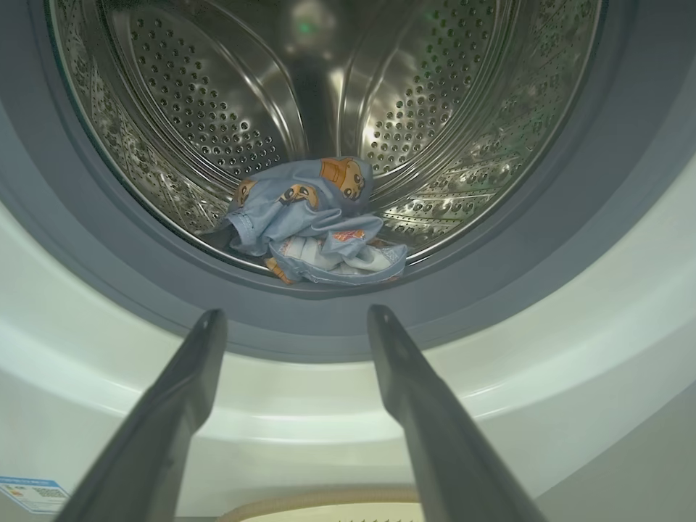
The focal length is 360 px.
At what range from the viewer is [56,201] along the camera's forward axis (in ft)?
0.463

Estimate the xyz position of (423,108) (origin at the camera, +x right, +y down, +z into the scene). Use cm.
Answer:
(9.8, -19.8, 46.3)

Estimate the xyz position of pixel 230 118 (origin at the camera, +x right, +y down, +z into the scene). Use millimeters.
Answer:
(-147, -179, 424)

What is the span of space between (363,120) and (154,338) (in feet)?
1.261

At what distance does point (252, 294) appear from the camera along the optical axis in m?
0.243

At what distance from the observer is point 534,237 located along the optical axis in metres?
0.220

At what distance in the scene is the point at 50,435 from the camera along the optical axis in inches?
9.07

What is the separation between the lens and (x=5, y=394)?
0.635ft

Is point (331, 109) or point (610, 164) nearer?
point (610, 164)

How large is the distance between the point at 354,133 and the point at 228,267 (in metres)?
0.306

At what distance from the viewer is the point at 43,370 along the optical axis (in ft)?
0.633

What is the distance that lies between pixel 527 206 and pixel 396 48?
305 mm

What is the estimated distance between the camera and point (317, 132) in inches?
18.95

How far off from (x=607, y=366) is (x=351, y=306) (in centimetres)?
17.6

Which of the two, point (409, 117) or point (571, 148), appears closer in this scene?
point (571, 148)

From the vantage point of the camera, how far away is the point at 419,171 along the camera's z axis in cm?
49.4

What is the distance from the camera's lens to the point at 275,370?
243mm

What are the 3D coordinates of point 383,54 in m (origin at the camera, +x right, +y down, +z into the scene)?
(0.045, -0.256, 0.433)

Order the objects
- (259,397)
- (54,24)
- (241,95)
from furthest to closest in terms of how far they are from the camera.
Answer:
(241,95) > (259,397) > (54,24)

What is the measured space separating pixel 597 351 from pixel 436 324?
116mm

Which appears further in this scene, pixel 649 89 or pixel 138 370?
pixel 138 370

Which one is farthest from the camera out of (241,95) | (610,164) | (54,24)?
(241,95)

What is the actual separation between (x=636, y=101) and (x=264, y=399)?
0.921 feet
